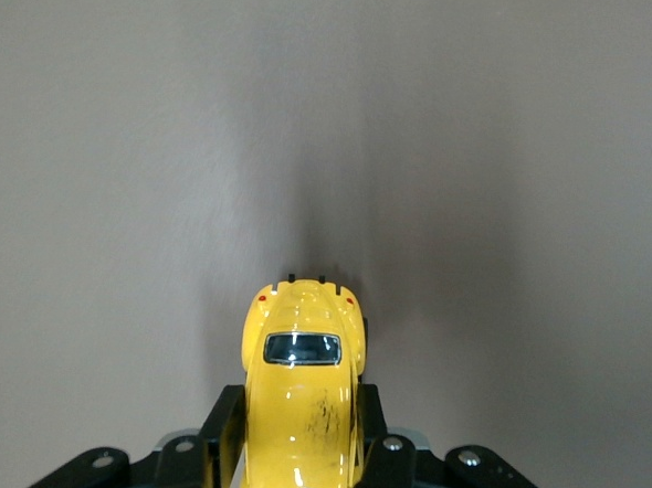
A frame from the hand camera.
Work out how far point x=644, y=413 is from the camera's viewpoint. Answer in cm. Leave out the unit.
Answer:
21.5
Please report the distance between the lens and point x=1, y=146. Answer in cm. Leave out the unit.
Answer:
19.8
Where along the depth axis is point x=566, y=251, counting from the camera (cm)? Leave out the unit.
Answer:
20.9
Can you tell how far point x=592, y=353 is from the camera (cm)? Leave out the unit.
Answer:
21.3
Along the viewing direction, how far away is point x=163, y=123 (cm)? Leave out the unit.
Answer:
19.9
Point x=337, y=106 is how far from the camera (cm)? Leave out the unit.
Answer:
20.2
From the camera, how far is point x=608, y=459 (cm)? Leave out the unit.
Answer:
21.6
